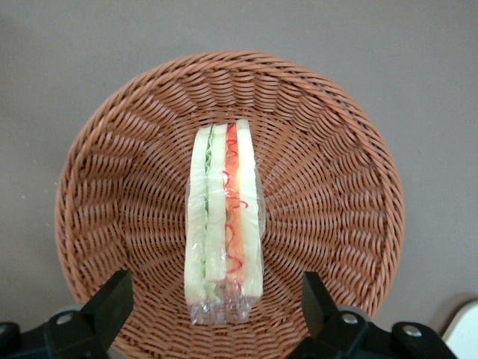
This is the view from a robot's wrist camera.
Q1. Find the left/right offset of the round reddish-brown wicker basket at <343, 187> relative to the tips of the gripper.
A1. 11.1 centimetres to the right.

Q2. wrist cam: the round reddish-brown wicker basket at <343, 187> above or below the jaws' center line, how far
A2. 2.9 centimetres up.

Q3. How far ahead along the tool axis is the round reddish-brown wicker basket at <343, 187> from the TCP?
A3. 11.9 centimetres.

